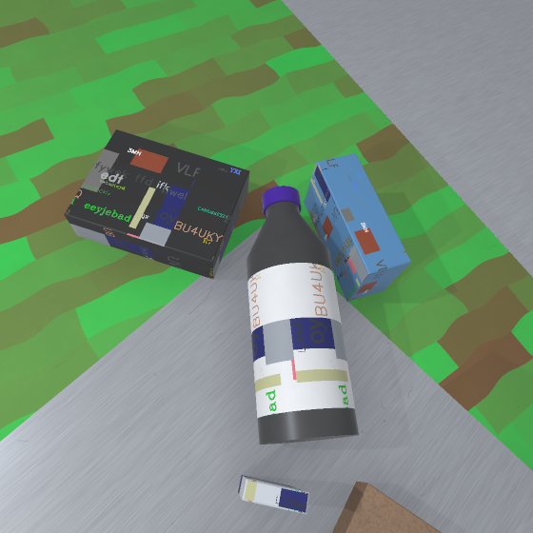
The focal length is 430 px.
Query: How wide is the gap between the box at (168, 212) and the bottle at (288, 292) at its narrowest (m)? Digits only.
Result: 0.017
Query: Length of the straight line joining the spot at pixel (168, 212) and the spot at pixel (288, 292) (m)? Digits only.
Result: 0.115
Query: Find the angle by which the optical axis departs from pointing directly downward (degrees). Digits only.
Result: 25
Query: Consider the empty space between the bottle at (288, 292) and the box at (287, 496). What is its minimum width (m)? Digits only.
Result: 0.019
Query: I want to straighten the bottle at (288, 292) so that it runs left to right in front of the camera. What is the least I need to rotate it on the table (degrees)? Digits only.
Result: 85
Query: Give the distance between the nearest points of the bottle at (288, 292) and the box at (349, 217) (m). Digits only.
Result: 0.012
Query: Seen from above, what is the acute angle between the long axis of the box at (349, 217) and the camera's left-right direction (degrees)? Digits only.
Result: 71
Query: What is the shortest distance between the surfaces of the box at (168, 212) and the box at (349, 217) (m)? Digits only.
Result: 0.050
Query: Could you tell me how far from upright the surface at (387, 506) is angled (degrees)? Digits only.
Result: 90
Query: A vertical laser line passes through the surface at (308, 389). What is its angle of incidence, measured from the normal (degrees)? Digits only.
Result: 5
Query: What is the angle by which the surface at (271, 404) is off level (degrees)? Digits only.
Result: 50
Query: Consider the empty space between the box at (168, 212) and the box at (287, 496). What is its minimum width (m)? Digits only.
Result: 0.141
